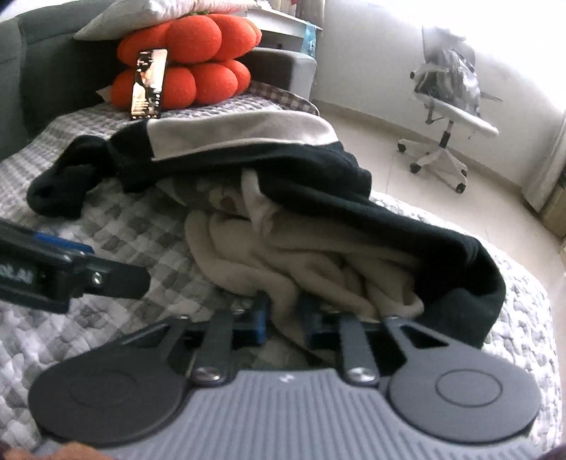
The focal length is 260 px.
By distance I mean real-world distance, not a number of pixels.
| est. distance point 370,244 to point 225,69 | 57.3 cm |
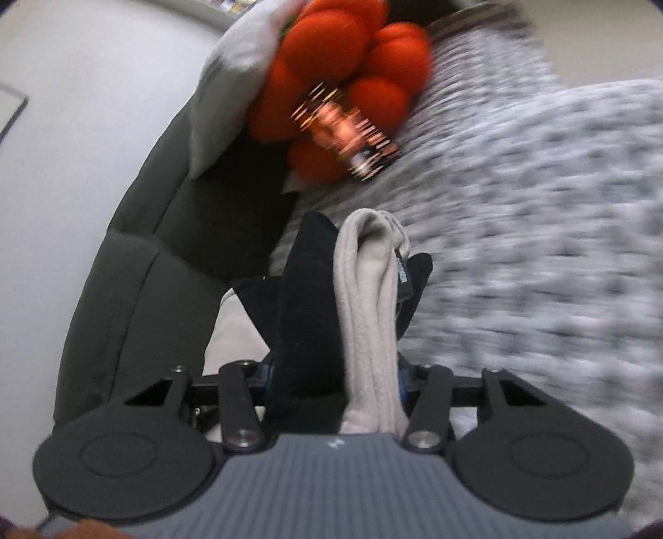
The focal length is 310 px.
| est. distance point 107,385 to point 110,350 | 7.7 cm |
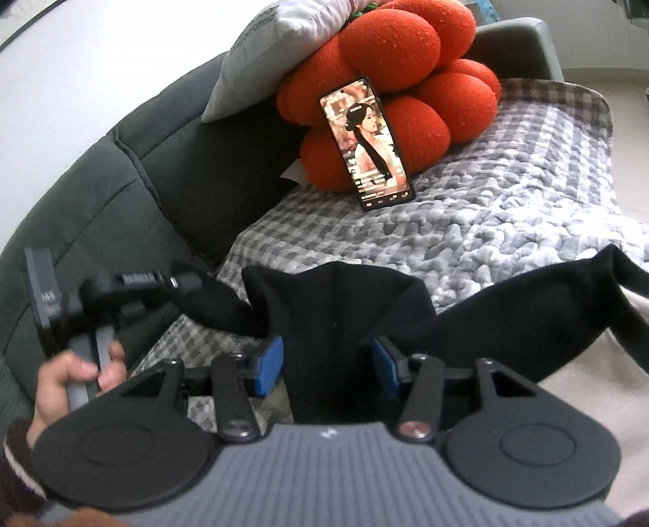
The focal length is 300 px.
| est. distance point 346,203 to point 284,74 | 22.8 cm |
